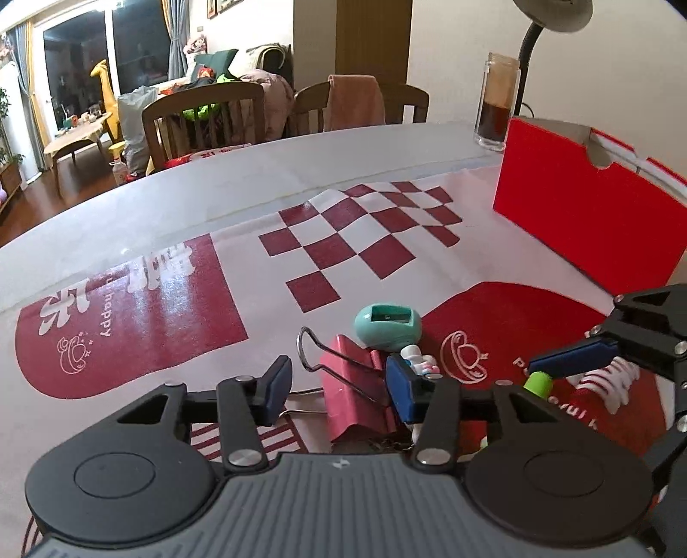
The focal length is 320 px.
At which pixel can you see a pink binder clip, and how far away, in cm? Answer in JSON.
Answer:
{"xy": [357, 386], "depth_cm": 14.6}

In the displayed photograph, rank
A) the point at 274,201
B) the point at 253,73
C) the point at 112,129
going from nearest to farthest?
1. the point at 274,201
2. the point at 253,73
3. the point at 112,129

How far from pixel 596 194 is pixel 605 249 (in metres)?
0.049

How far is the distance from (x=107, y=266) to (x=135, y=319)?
0.088 meters

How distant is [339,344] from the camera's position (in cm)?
16.6

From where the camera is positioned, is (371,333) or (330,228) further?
(330,228)

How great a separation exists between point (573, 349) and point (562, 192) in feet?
0.564

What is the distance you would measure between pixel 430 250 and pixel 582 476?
0.209 metres

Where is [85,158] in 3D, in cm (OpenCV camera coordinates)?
(-288.5, -145.9, 258.8)

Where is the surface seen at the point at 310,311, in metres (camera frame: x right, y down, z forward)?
(-0.018, 0.016, 0.206)

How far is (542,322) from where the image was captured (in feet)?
0.639

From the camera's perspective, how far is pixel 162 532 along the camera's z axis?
0.034 meters

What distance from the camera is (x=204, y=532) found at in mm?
36

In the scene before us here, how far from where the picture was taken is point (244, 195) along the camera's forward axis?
31.9 cm

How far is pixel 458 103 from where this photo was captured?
849 mm

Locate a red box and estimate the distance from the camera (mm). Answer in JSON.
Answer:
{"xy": [588, 223], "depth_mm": 216}

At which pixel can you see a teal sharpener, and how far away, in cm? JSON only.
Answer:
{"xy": [389, 325], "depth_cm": 17.3}

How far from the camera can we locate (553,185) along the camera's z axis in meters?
0.237

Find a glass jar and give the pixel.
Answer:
(498, 107)

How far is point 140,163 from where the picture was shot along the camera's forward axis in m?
1.775

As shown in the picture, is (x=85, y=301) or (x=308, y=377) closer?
(x=308, y=377)
